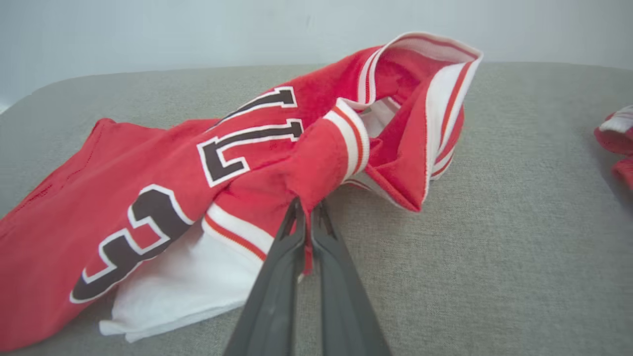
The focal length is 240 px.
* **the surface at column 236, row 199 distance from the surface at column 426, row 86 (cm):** 13.0
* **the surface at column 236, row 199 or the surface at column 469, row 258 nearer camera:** surface at column 236, row 199
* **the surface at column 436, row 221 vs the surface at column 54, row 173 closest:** surface at column 436, row 221
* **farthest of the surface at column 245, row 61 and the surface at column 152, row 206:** surface at column 245, row 61
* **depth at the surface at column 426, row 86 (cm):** 14.5
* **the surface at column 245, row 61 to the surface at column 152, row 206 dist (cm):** 49.9
